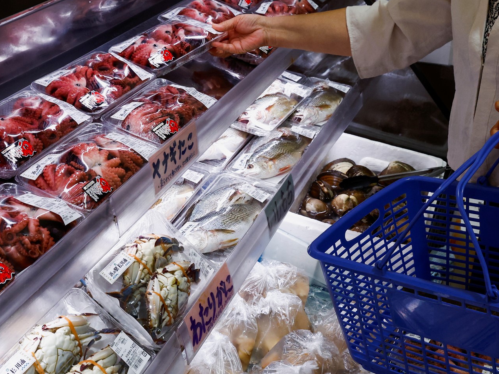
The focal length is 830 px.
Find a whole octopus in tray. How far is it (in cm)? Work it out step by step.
Position in the image: (88, 171)
Endpoints: (33, 186), (139, 154)
Apparent size = √((139 - 33)² + (186 - 154)²) = 111 px
Physical size ≈ 14.1 cm
Depth = focal length × physical size / apparent size = 830 × 14.1 / 111 = 105.4 cm
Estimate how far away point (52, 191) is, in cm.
102.9
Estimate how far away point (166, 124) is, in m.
1.146
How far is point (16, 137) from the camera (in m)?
1.071
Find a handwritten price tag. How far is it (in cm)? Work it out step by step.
Position in the image: (206, 311)
Endpoints: (185, 358), (227, 264)
Apparent size = √((227 - 185)² + (358 - 264)²) = 103 px
Physical size ≈ 13.4 cm
Depth = focal length × physical size / apparent size = 830 × 13.4 / 103 = 108.0 cm
